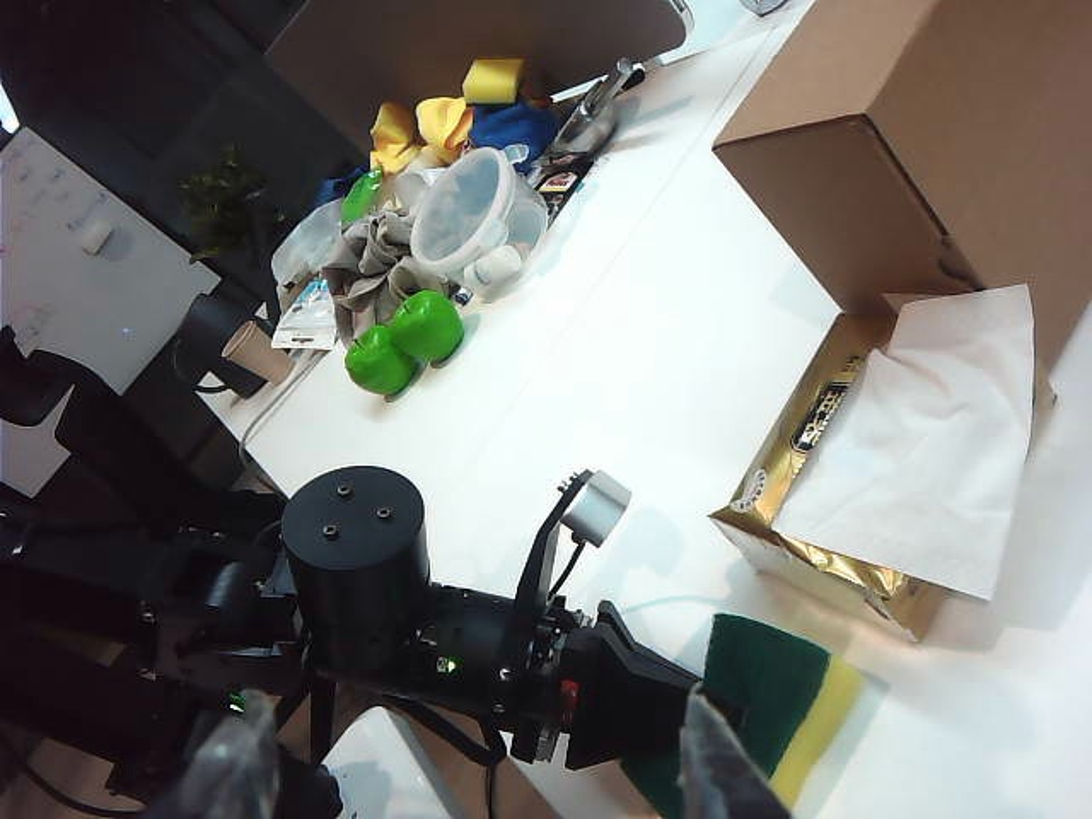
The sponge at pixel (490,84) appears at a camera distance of 1.063 m.
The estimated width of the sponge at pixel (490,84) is 0.081 m.
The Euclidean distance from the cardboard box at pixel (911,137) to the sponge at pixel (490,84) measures 0.867 m.
